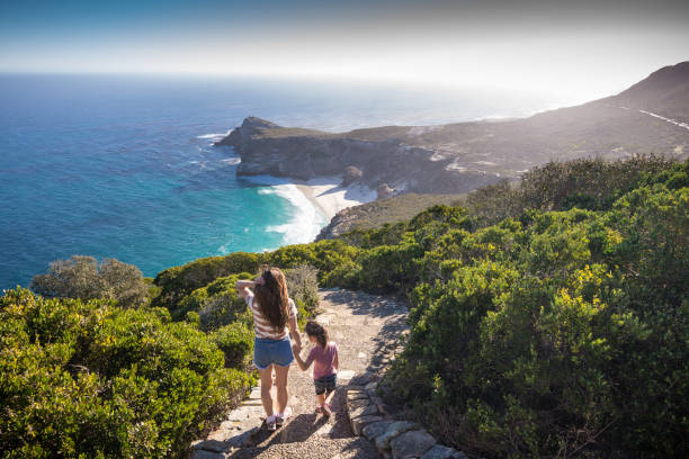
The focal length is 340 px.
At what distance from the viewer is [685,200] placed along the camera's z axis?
18.8ft

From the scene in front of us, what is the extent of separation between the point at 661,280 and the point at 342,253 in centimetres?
1338

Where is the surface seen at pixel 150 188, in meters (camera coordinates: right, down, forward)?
(-34.88, -7.38, 60.25)

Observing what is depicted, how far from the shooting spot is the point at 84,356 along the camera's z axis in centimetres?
507

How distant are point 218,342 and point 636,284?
7472mm

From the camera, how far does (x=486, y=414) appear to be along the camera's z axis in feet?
14.0

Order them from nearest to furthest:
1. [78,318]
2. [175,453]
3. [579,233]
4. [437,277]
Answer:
[175,453]
[78,318]
[579,233]
[437,277]

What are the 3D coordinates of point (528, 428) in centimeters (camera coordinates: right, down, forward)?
(213, 229, 387)

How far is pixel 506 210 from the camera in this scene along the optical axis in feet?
48.4

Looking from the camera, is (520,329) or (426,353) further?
(426,353)

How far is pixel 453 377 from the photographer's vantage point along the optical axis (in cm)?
516

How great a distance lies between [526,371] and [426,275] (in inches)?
250

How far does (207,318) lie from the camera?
10.8m

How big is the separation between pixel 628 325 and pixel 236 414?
566cm

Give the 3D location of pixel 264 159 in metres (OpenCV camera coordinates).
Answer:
(-17.97, -15.71, 74.88)

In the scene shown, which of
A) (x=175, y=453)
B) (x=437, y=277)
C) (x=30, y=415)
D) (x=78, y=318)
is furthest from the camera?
(x=437, y=277)

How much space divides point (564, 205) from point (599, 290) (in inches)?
426

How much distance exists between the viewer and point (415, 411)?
16.4ft

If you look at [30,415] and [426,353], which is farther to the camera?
[426,353]

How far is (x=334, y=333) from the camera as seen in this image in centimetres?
891

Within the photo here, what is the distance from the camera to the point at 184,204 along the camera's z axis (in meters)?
53.8

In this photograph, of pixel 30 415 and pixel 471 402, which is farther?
pixel 471 402

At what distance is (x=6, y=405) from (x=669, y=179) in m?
14.9
